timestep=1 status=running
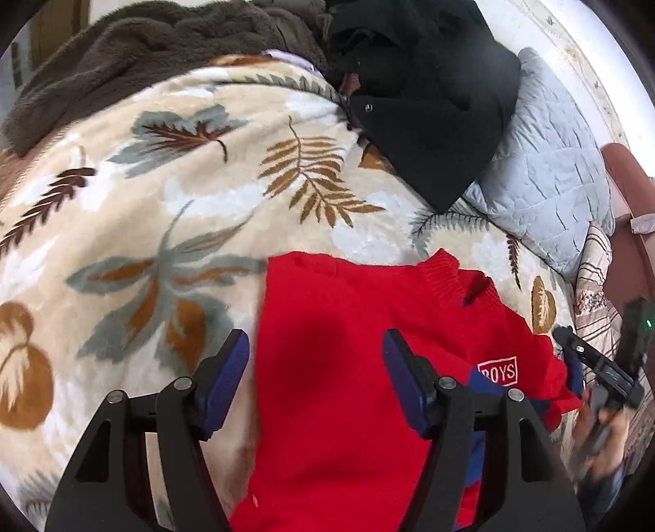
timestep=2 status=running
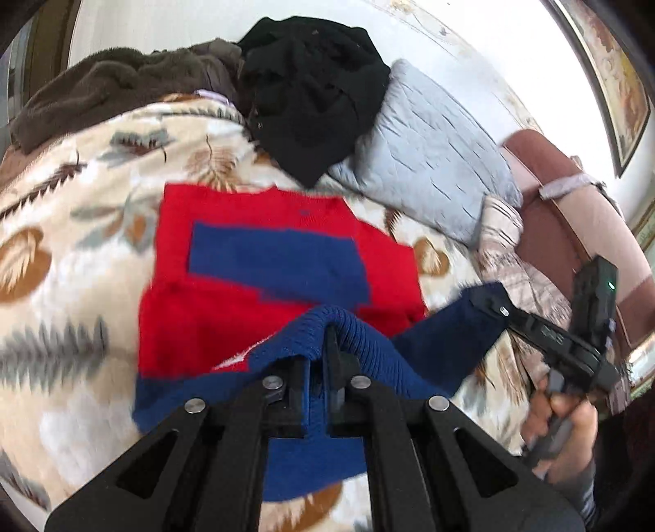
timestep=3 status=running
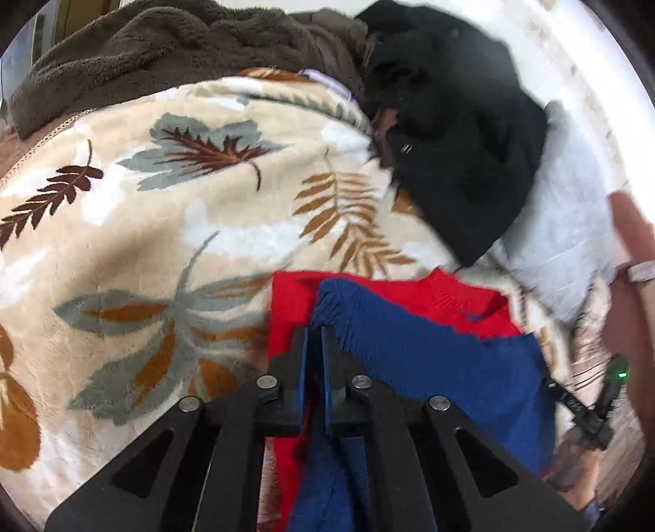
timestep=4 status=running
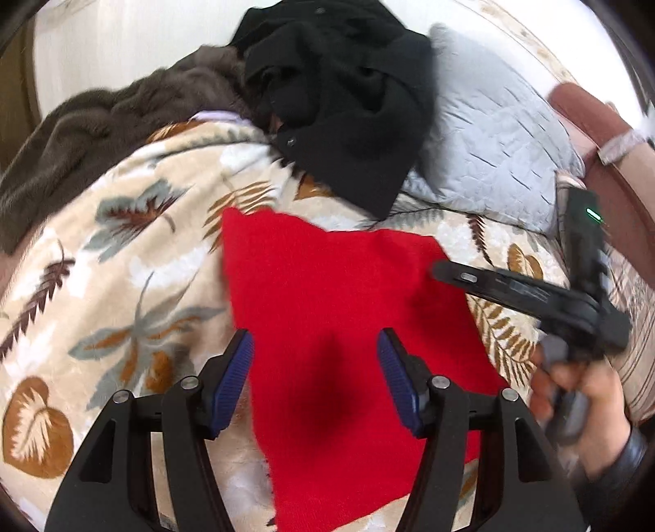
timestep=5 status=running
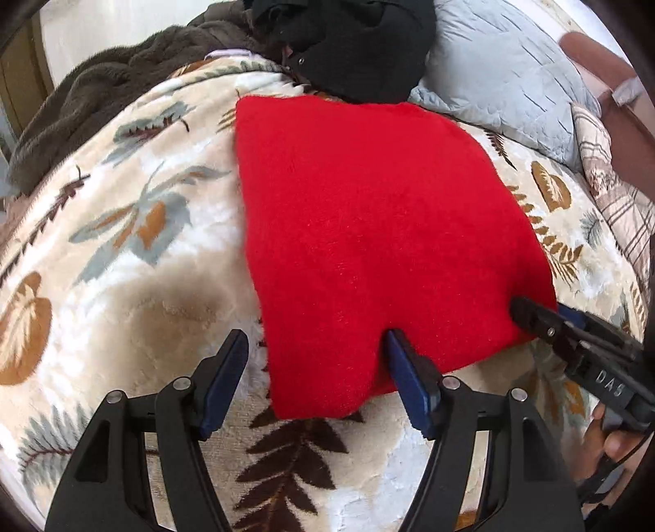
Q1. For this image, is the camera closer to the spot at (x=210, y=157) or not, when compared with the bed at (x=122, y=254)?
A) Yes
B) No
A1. B

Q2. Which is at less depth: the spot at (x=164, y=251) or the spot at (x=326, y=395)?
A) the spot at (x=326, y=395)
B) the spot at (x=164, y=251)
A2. A

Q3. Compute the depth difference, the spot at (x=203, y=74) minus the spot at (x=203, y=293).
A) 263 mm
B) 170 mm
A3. B

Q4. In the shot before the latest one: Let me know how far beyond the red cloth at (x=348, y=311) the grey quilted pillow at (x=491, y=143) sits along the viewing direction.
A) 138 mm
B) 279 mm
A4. A

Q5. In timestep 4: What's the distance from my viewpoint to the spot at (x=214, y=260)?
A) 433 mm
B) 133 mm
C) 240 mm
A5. C

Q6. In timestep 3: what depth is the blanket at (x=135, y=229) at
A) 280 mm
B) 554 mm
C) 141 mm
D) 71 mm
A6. C

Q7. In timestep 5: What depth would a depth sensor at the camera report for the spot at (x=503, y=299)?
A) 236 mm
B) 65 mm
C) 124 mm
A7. C

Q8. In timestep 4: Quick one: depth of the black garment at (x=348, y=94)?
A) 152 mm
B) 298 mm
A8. B

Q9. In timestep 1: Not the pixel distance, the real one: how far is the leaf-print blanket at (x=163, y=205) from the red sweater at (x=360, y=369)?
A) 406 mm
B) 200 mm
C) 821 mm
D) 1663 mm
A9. B

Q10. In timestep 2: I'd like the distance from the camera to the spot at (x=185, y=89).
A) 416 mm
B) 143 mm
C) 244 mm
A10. A

